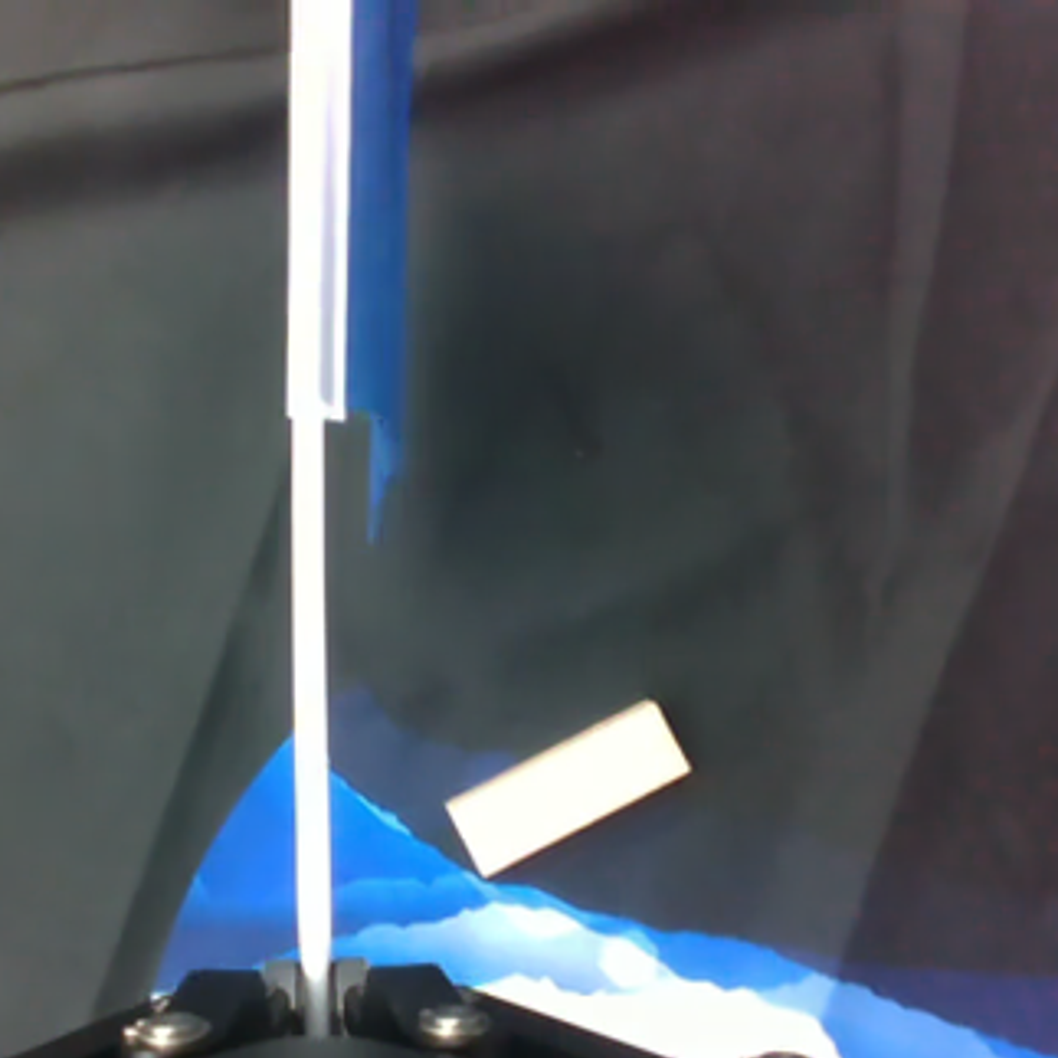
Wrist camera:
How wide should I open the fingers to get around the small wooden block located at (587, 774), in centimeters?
Roughly 2.6 centimeters.

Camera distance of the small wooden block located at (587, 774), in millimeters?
469 millimeters from the camera.

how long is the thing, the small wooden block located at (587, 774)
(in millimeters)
Maybe 73 millimeters.

